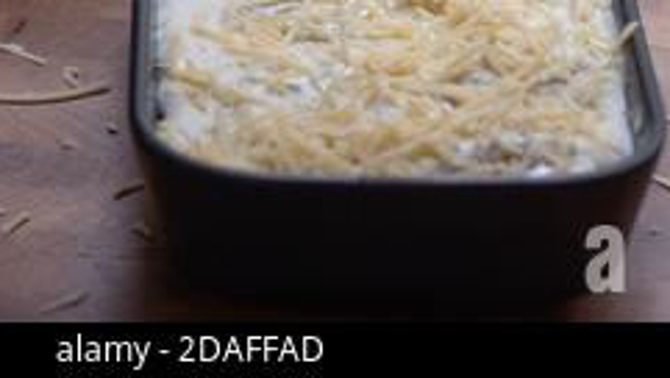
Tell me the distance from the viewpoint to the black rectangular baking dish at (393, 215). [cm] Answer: 113.7 centimetres.
